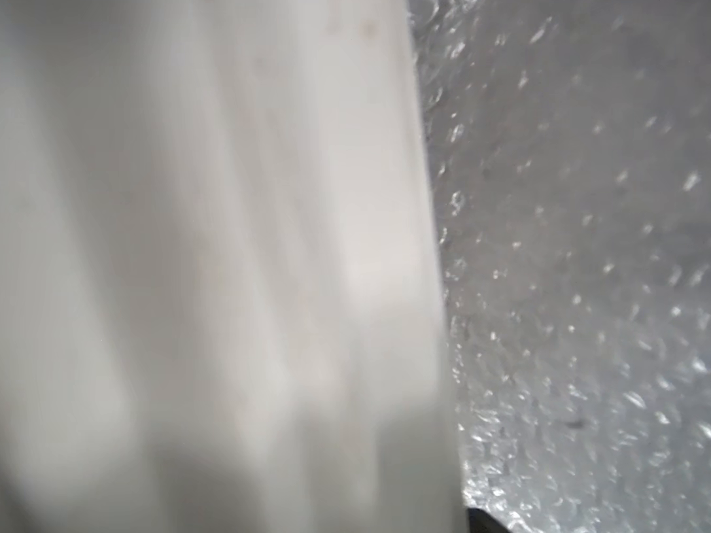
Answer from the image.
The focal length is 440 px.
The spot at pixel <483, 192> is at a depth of 6.1 inches.
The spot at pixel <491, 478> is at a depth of 7.3 inches.
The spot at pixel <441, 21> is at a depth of 5.3 inches.
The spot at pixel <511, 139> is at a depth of 6.2 inches.
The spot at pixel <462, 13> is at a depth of 5.4 inches.
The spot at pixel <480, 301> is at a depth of 6.6 inches.
